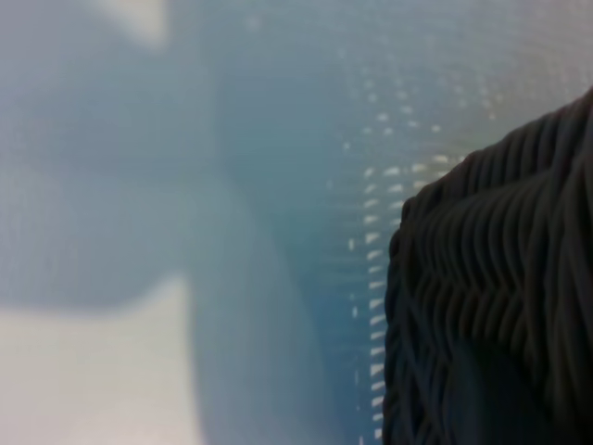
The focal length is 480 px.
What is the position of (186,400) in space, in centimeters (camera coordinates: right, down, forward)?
(-4.9, 8.2, 20.8)

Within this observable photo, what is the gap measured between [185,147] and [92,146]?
37 millimetres

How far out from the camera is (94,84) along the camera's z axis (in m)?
0.194

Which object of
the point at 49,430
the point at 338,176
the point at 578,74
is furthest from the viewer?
the point at 578,74

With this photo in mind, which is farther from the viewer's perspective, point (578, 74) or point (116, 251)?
point (578, 74)

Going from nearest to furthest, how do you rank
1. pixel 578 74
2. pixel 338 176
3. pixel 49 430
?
pixel 49 430 < pixel 338 176 < pixel 578 74

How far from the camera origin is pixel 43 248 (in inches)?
7.29

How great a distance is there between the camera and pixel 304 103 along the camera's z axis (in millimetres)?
236

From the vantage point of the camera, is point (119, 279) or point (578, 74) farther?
point (578, 74)

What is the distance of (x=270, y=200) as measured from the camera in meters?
0.227

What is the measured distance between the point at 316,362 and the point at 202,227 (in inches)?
3.41

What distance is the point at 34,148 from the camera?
185 millimetres

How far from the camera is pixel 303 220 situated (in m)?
0.235

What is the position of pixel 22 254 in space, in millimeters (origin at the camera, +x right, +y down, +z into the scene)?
(-105, 17, 182)

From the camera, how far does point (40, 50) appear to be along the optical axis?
0.186 m

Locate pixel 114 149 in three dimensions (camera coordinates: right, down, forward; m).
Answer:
(-0.076, -0.024, 0.197)

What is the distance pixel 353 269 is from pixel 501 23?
0.182m

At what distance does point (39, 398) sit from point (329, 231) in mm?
140

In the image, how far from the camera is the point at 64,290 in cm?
18.8

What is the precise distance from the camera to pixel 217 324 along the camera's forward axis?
0.704 feet

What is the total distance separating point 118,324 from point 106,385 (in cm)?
2.4

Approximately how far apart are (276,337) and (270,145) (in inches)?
3.58

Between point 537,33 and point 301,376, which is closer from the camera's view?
point 301,376
